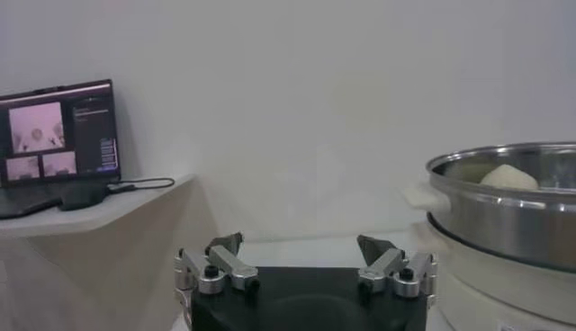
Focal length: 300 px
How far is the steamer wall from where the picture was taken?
approx. 29.3 cm
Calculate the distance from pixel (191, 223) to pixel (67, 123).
approx. 40.8 cm
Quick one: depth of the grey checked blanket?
grey checked blanket not visible
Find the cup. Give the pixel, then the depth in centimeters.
no cup visible
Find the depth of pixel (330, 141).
approx. 71.5 cm
